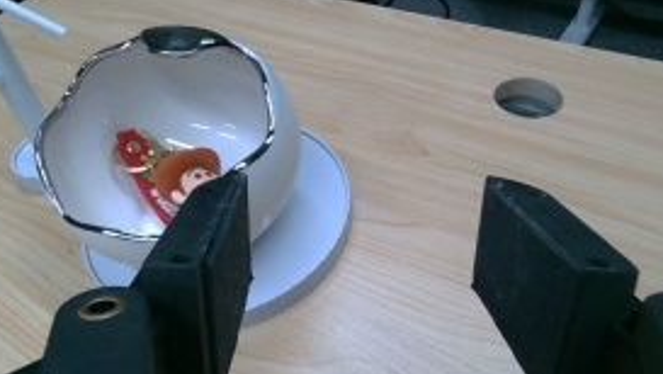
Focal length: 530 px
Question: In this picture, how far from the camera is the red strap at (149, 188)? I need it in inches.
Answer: 12.5 in

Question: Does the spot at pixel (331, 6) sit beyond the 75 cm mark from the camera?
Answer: No

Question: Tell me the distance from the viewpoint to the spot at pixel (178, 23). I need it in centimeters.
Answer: 52.4 cm

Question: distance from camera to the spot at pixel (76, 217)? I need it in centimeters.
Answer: 26.1 cm

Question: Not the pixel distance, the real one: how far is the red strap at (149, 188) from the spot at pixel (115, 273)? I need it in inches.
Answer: 2.1 in

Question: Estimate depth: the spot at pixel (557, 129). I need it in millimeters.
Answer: 374 mm

